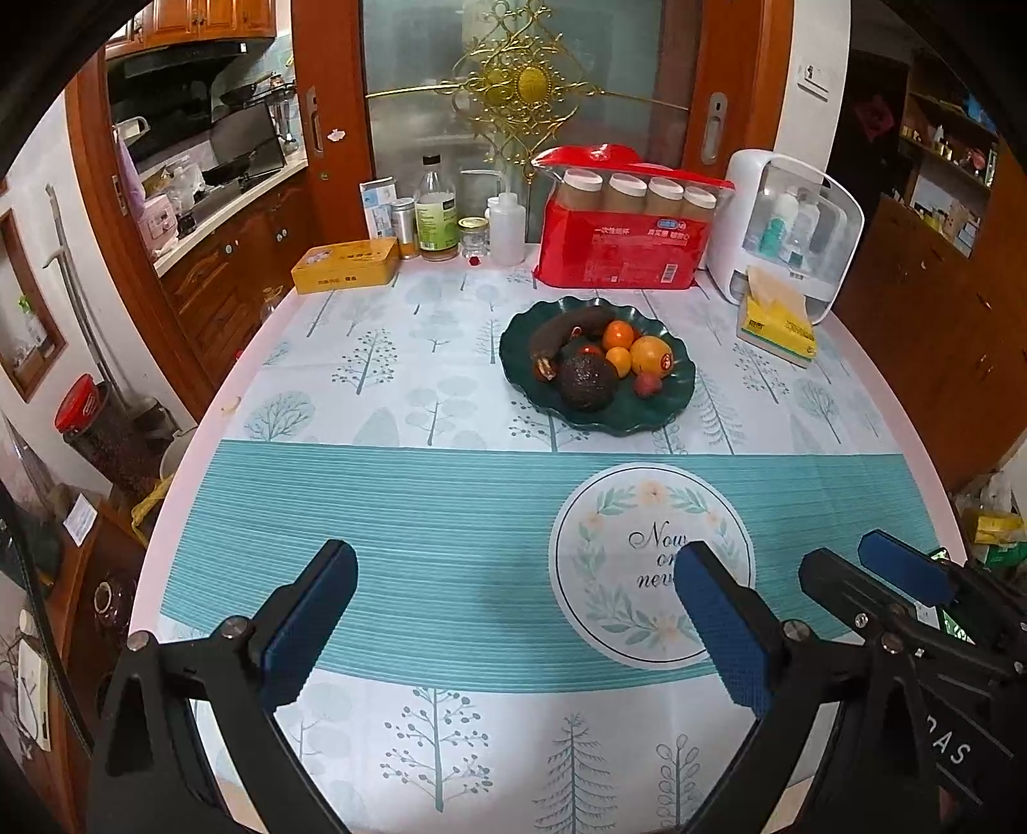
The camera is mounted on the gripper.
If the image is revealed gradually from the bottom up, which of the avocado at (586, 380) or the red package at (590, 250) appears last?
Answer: the red package
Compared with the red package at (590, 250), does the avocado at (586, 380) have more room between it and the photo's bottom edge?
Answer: no
